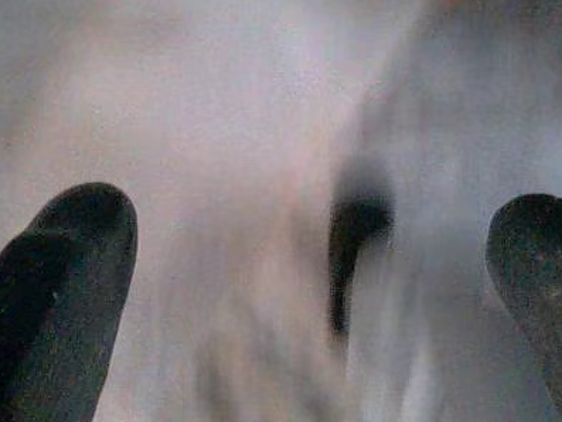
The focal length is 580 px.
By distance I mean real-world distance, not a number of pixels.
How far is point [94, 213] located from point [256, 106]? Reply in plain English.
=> Best guess: 54.0 cm.
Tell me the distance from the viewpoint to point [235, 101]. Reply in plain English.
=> Roughly 61.9 cm from the viewpoint.
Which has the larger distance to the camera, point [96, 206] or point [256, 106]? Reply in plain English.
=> Point [256, 106], I'd say.
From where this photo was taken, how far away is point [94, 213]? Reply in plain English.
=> Close to 9.0 cm.
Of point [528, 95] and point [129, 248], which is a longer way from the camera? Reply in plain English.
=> Point [528, 95] lies farther out.
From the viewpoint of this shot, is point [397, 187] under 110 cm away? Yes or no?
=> yes
